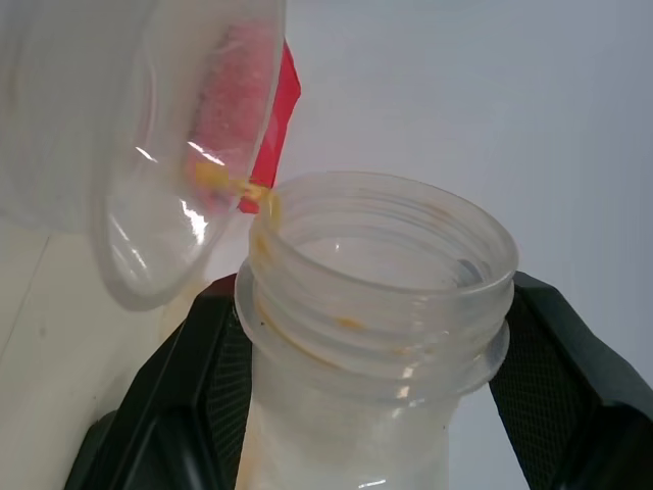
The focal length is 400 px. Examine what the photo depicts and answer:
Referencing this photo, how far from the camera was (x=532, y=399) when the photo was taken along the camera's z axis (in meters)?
0.07

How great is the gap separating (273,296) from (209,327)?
12 mm

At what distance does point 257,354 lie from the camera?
7.4 cm

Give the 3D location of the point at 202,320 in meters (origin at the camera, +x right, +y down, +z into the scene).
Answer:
(-0.020, 0.013, 0.070)

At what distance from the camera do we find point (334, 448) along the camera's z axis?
8.5 cm

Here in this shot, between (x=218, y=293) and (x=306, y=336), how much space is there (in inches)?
0.75

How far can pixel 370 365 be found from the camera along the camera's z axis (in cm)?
6.5

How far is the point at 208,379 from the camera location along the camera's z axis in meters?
0.06

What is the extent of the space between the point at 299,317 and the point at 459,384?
32 mm

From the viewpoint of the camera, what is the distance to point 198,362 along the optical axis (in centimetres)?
6.3

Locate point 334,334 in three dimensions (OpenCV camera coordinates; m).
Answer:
(0.003, 0.015, 0.066)

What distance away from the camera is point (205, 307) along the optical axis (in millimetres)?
72

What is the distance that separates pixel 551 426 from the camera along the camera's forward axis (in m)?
0.07

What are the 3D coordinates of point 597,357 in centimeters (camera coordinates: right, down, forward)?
(4.5, 1.9, 6.4)

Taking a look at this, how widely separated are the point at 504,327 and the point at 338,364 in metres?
0.03

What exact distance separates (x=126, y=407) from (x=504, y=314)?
67 millimetres

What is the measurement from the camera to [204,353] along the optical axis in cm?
6.4
